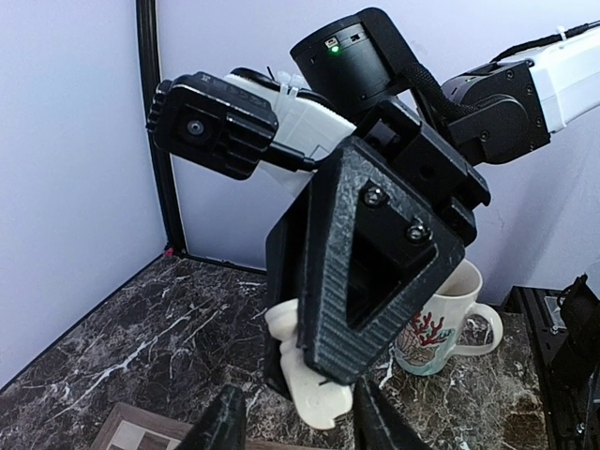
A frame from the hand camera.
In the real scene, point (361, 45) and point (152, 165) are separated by 0.586 m, point to point.
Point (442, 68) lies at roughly 0.405 m from the camera.
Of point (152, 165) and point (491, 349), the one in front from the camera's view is point (491, 349).
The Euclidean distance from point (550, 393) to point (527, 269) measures 0.256 m.
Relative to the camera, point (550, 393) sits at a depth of 0.278 m.
